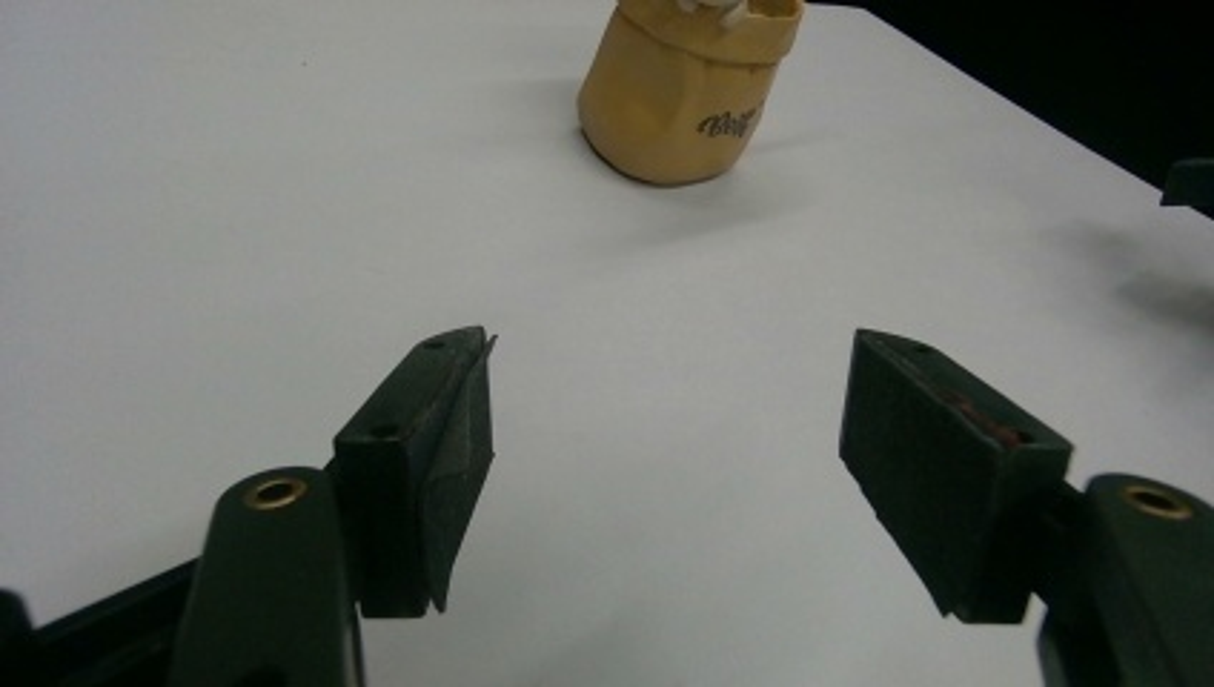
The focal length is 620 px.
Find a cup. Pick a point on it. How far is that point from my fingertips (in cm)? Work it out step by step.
Where the fingertips would meet: at (660, 385), depth ≈ 11.4 cm
Cup: at (685, 93), depth ≈ 25.1 cm
Ahead = object depth - fingertip depth = 25.1 - 11.4 = 13.7 cm
Right of the fingertips ≈ 2.2 cm
Down from the fingertips ≈ -10.9 cm
Total distance = √(ahead² + right² + down²) = √(13.7² + 2.2² + (-10.9)²) = 17.6 cm
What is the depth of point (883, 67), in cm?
49.7
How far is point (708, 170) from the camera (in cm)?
28.9
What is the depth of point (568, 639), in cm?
14.3
